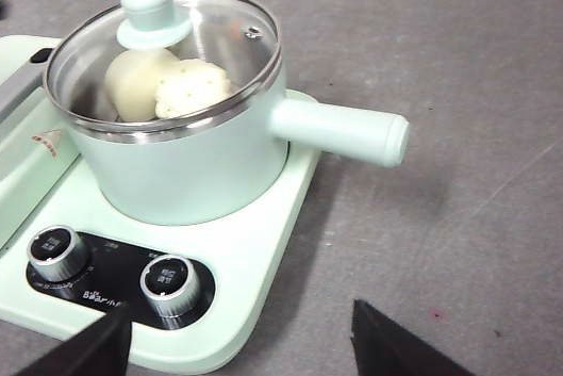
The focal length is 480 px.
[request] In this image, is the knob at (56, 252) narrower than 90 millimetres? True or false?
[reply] true
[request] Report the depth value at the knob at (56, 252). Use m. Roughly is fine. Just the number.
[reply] 0.31
